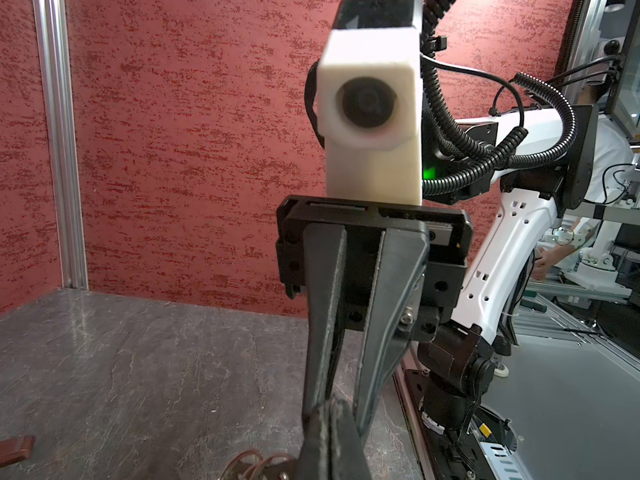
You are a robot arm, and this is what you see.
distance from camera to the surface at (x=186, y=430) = 38.4 cm
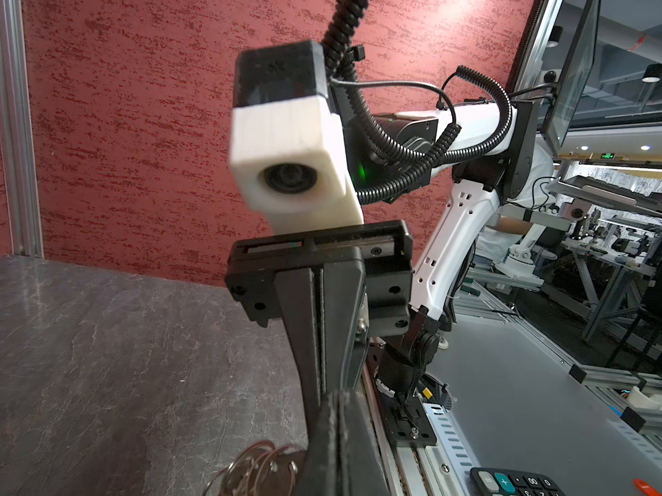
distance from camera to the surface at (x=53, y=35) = 54.5 cm
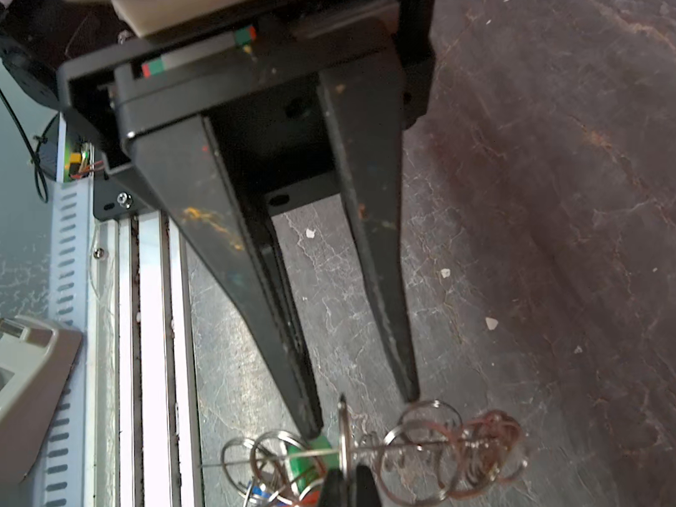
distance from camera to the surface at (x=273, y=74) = 10.7 cm
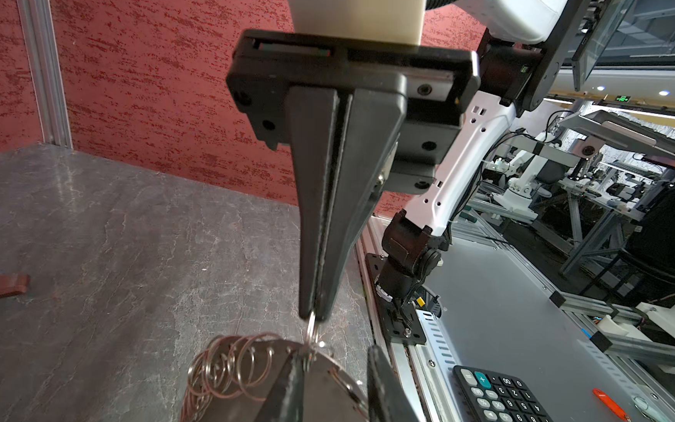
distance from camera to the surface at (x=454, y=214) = 40.6 cm
